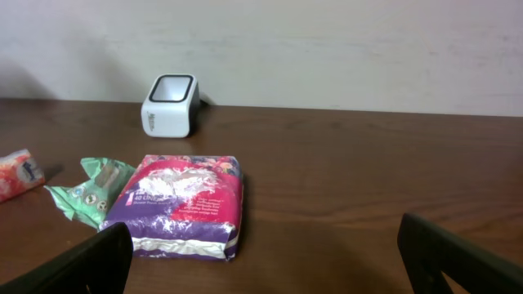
Input: After spinning the image a half circle, would the white box-shaped scanner lie left or right of centre?
Options: right | left
Output: right
Input: Which direction, right or left, is a sideways-moving arm going if it passes over the white box-shaped scanner before the green wipes pack?
Options: left | right
Output: left
Input: Applying a synthetic depth-of-field filter focused right near the lens, which would lose less detail, the white box-shaped scanner or the green wipes pack?
Options: the white box-shaped scanner | the green wipes pack
Output: the green wipes pack
Input: Which of the green wipes pack or the white box-shaped scanner could a straight wire from the camera reach using the shorter length?
Options: the white box-shaped scanner | the green wipes pack
Output: the green wipes pack
Input: After mirroring the image left-to-right, which would appear higher, the green wipes pack or the white box-shaped scanner?
Options: the white box-shaped scanner | the green wipes pack
Output: the white box-shaped scanner
Input: After turning the picture upside down, would the white box-shaped scanner end up nearer the bottom edge than the green wipes pack?
Options: no | yes
Output: yes
